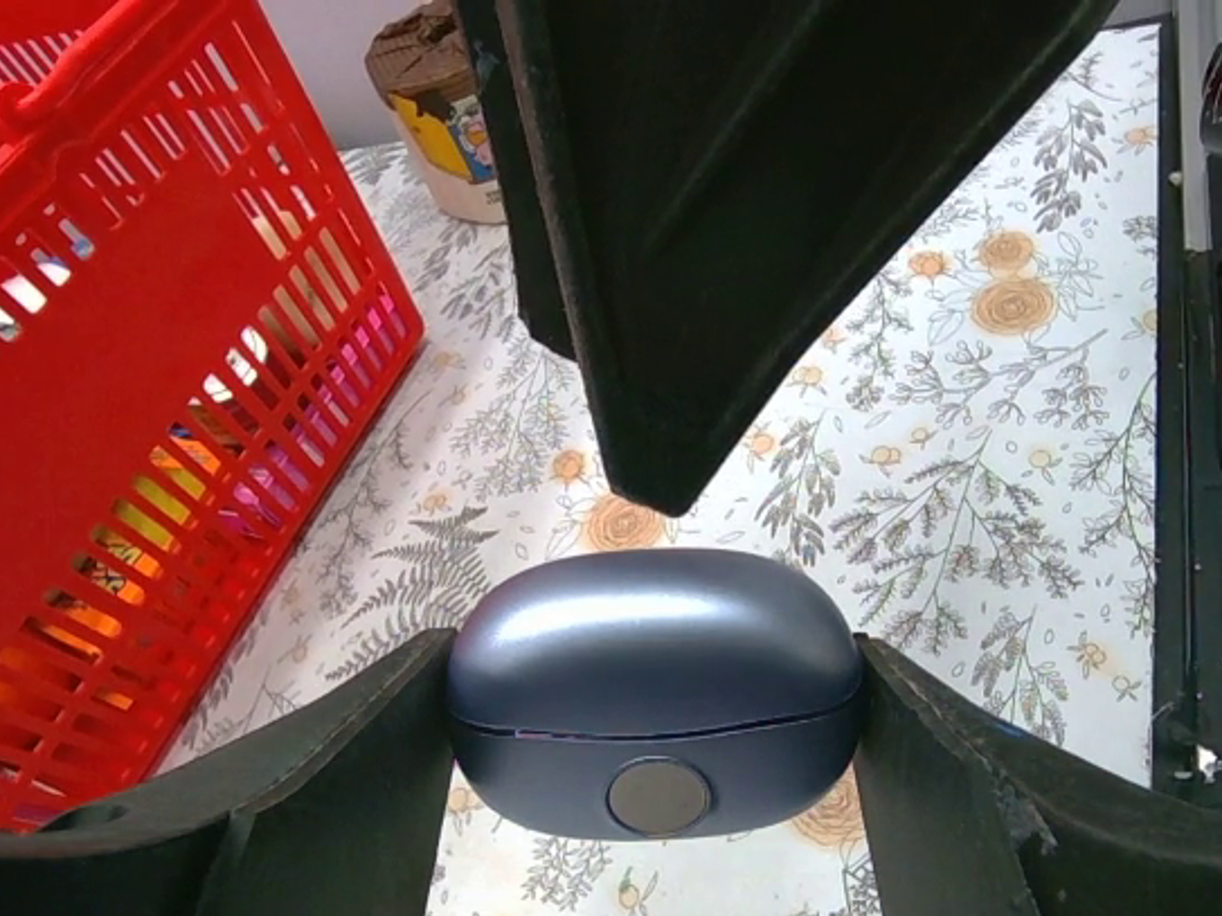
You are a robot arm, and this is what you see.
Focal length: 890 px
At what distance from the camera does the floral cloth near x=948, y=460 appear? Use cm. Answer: From the lens, the floral cloth near x=948, y=460 is about 40.2 cm away.
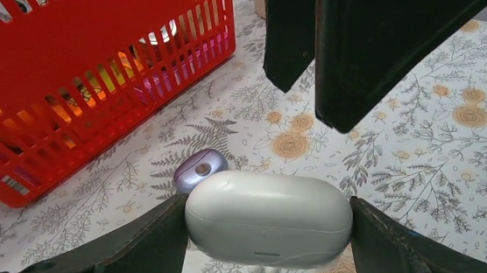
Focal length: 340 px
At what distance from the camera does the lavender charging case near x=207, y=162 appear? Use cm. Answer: From the lens, the lavender charging case near x=207, y=162 is about 37.8 cm away.
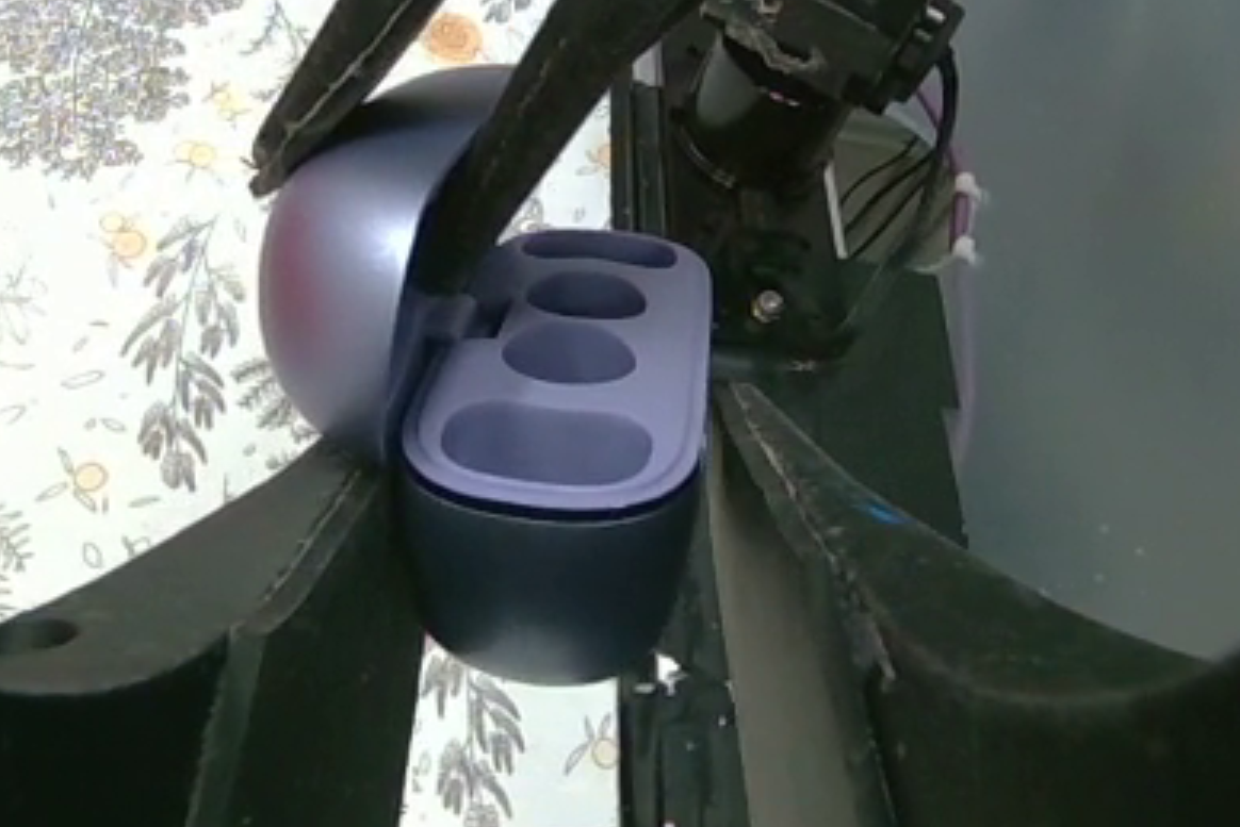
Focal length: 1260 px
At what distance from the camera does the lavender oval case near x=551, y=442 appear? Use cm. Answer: From the lens, the lavender oval case near x=551, y=442 is about 11.4 cm away.
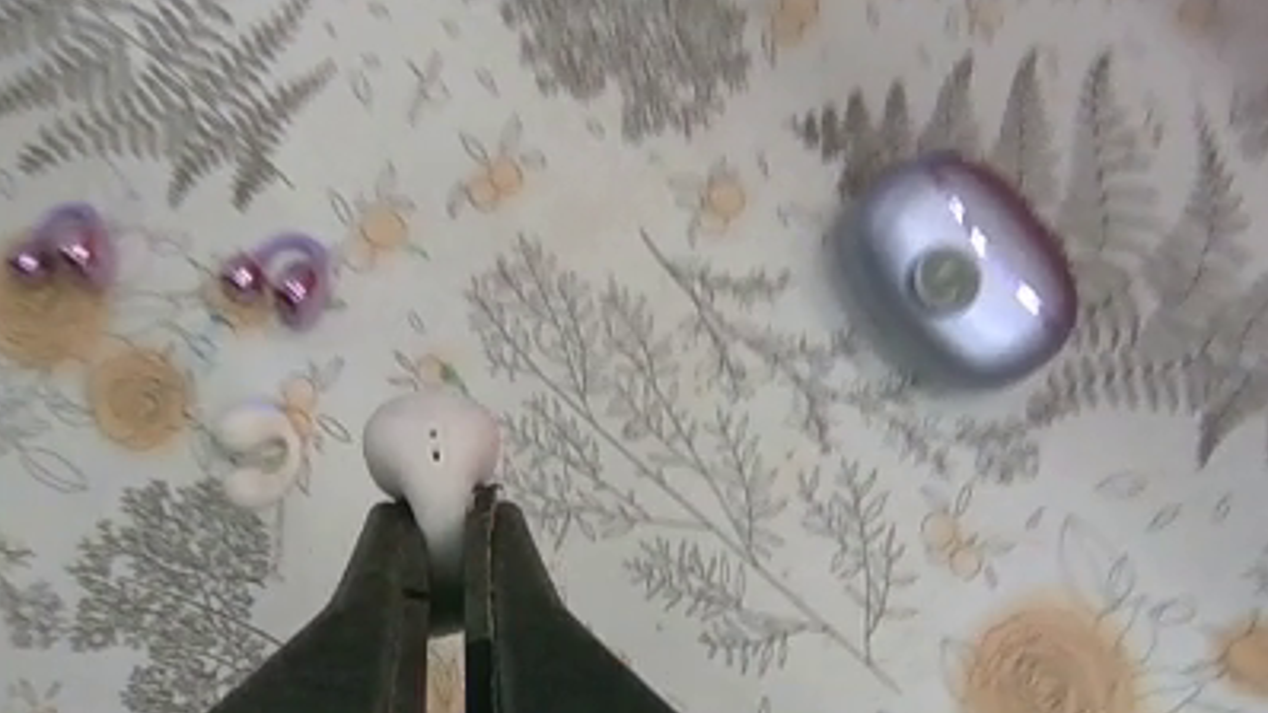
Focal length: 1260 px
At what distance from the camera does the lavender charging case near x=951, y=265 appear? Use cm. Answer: From the lens, the lavender charging case near x=951, y=265 is about 31.0 cm away.
